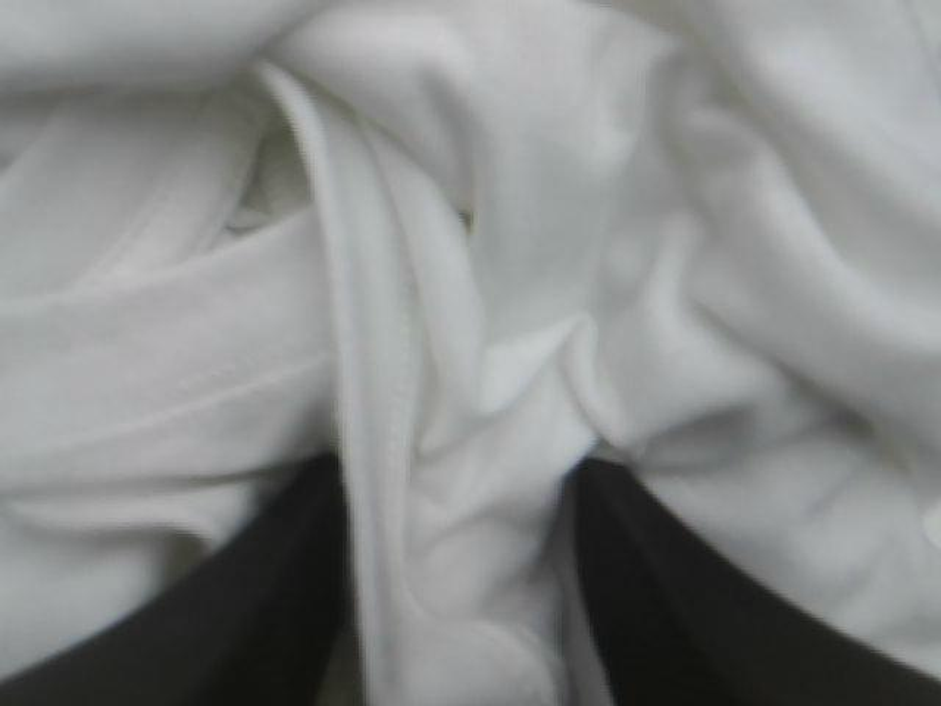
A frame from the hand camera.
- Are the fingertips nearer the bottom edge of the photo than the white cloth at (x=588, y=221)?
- Yes.
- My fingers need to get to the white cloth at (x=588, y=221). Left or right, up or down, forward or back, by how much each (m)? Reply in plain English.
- Travel 0.018 meters to the right, 0.046 meters up and 0.009 meters forward.
